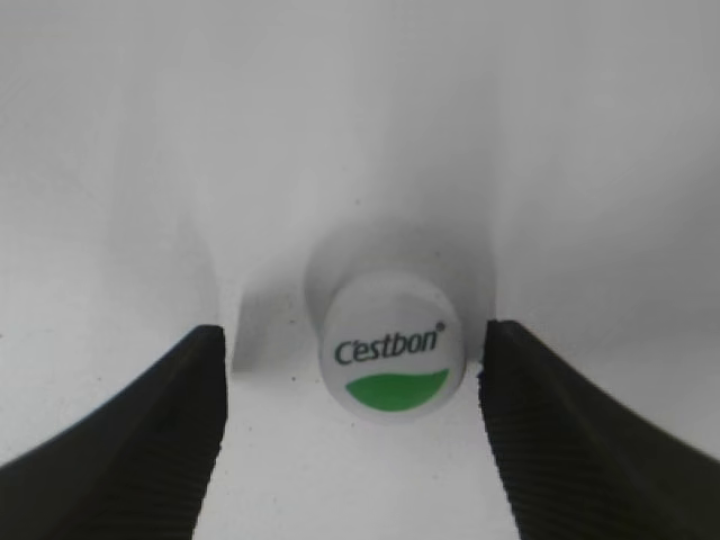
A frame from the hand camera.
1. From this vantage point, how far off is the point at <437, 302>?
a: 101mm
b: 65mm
a
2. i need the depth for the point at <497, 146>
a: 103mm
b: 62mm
a
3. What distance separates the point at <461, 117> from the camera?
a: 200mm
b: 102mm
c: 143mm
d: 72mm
b
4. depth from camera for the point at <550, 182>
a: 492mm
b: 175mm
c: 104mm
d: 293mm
c
